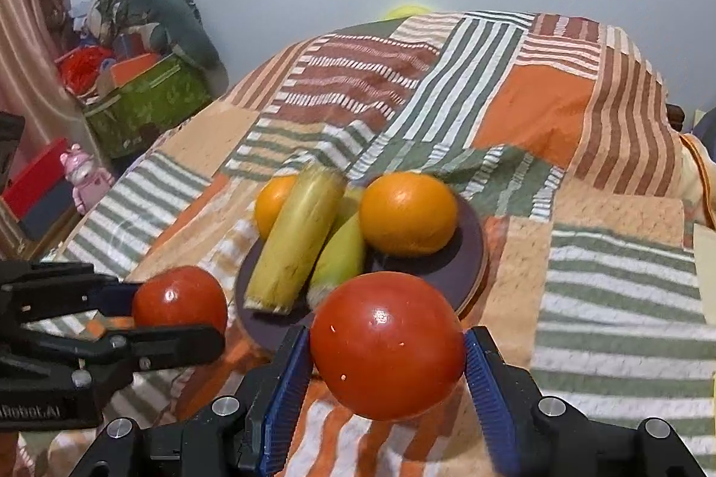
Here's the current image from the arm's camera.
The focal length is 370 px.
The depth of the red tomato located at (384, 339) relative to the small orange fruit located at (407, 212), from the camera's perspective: closer.
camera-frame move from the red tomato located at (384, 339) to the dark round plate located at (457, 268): 0.049 metres to the right, 0.010 metres up and 0.149 metres forward
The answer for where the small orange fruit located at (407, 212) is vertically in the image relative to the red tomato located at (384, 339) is up.
